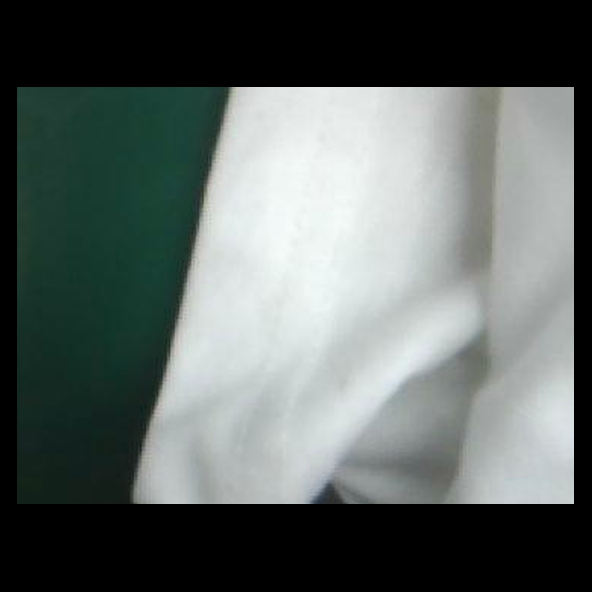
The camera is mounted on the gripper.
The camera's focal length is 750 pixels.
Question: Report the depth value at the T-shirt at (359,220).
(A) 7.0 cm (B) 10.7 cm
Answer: B

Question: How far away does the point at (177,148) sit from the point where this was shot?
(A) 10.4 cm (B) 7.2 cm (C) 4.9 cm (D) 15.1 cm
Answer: A

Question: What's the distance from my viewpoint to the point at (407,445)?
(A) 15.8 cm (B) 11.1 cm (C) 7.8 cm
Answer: B

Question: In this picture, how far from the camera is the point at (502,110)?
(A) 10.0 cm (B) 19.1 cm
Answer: A

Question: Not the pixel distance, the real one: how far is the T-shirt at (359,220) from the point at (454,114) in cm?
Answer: 1.9 cm

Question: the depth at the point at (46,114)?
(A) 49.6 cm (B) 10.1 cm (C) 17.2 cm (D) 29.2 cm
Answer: B

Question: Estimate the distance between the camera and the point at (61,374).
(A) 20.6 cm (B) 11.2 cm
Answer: B

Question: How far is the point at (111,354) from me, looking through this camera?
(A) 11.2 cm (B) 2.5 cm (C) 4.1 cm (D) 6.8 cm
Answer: A

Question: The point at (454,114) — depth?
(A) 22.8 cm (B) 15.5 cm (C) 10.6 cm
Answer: C

